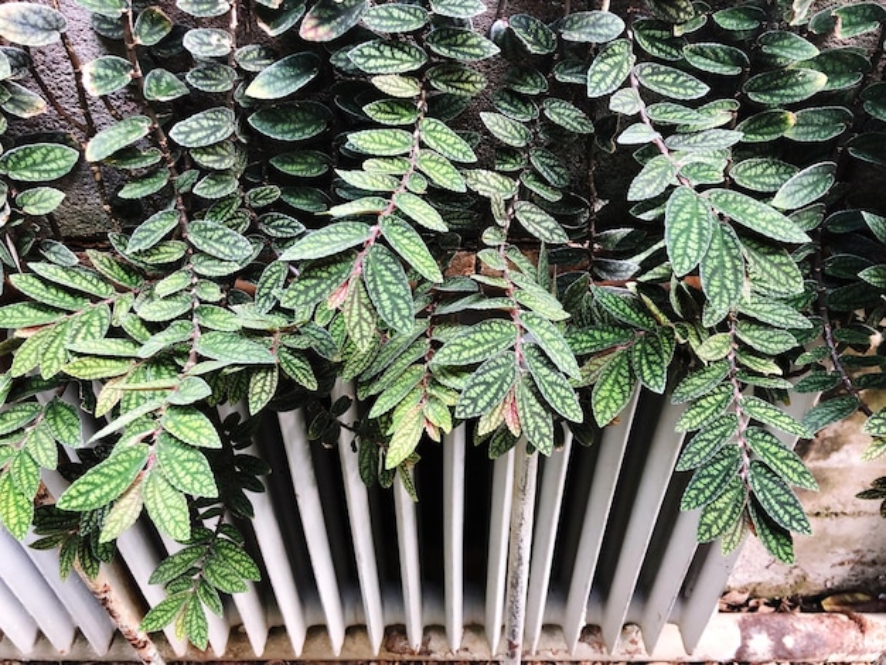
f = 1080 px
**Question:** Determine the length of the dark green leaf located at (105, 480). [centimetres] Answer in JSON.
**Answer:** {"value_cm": 9.8}

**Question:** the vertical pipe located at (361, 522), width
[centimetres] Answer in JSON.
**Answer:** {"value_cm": 2.9}

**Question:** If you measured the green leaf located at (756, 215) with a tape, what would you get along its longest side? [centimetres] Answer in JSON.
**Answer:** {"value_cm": 10.5}

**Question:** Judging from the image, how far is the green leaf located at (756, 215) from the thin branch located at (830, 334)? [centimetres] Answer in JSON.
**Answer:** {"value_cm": 26.9}

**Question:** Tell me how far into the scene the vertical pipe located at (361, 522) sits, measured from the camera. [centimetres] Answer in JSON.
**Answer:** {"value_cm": 154.7}

